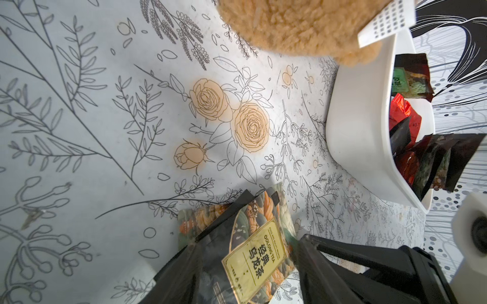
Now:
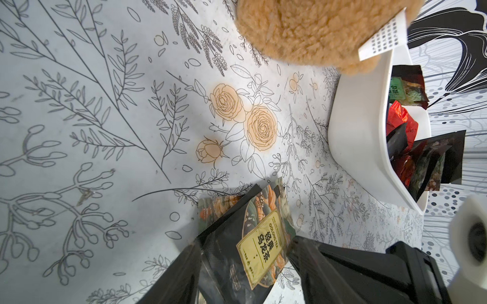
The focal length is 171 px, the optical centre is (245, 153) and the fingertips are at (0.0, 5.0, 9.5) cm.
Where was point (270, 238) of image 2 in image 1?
[265, 251]
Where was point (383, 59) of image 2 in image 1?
[385, 46]
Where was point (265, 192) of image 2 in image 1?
[259, 199]
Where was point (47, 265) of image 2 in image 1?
out of view
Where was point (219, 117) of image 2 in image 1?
[200, 117]
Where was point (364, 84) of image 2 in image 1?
[365, 76]
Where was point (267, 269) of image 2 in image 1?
[260, 286]
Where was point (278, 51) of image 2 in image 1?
[267, 40]
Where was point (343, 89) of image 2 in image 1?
[342, 81]
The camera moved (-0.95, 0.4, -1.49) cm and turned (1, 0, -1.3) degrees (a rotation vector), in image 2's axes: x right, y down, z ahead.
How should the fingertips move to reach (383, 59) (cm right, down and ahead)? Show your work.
Match in image 1: (385, 46)
Lens distortion: small
Corrected for the turn = (385, 46) rotated by (-1, 0, 1.3) degrees = (386, 53)
Shift in y = 53 − 59 = -6 px, too small to triangulate
Estimated depth ≈ 18.3 cm
Right of the camera ≈ 14.7 cm
Down from the camera ≈ -9.5 cm
From the fingertips = (right, down, depth) − fingertips = (14.7, -9.5, 18.3) − (0.0, 5.0, 9.5) = (14.7, -14.5, 8.8) cm
Between the fingers? no
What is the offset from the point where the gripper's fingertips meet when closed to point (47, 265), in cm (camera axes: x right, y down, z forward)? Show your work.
Match in image 1: out of view, so can't triangulate
Estimated depth ≈ 7.9 cm
Right of the camera ≈ -9.2 cm
Down from the camera ≈ 4.9 cm
From the fingertips = (right, down, depth) − fingertips = (-9.2, 4.9, 7.9) − (0.0, 5.0, 9.5) = (-9.2, -0.1, -1.6) cm
Between the fingers? no
